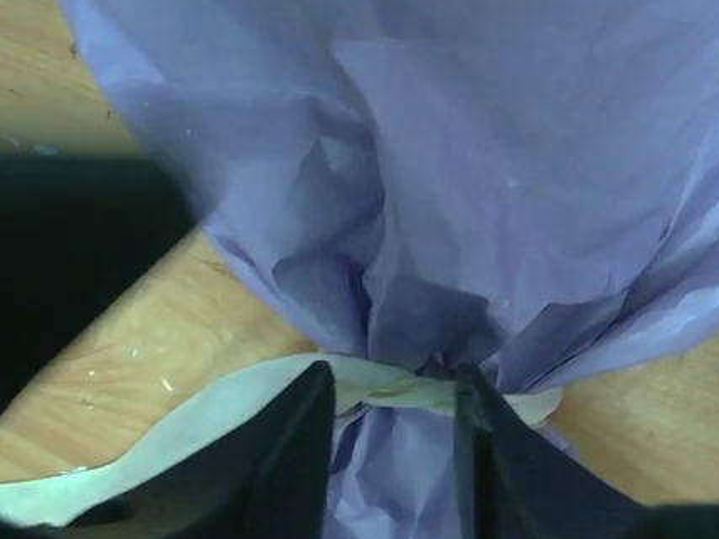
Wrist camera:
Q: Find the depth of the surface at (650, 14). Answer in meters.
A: 0.166
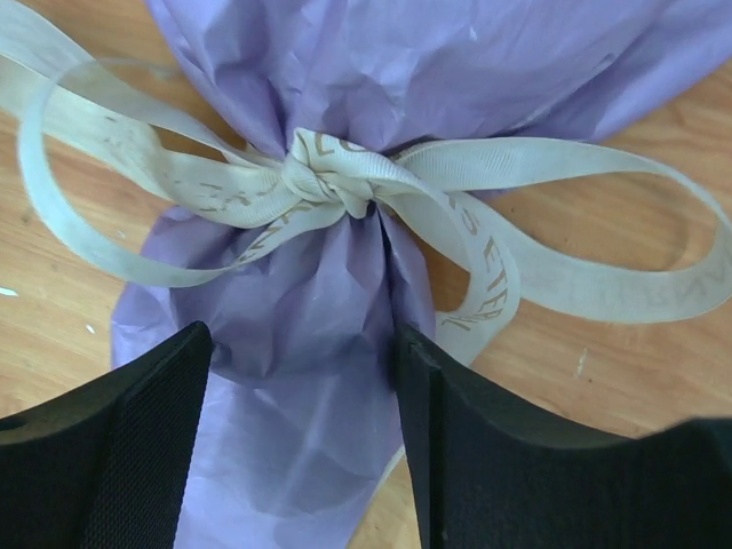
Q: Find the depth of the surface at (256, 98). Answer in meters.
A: 0.150
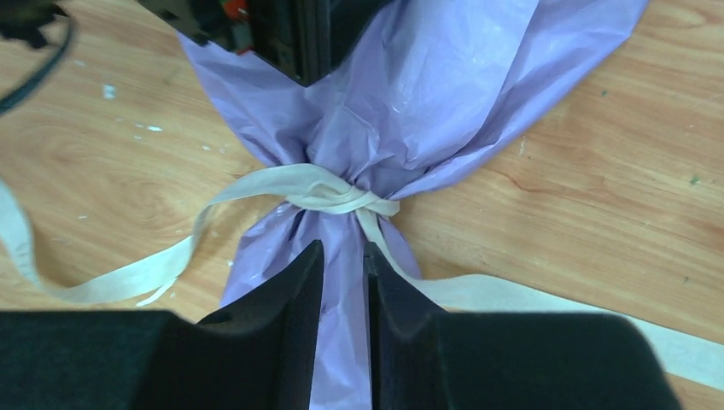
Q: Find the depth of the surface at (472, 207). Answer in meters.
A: 0.211
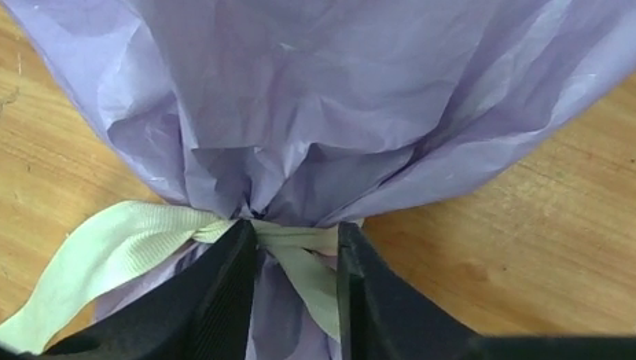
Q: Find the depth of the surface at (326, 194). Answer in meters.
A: 0.148
